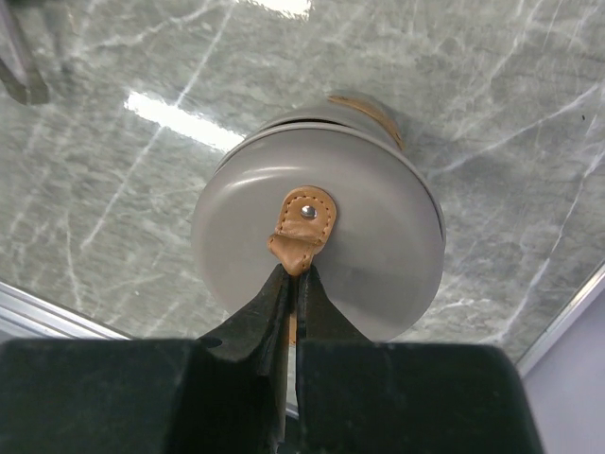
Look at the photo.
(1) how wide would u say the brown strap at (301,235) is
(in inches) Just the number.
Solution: 0.7
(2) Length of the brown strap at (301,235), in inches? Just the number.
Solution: 1.1
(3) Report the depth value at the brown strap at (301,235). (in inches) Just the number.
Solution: 5.2
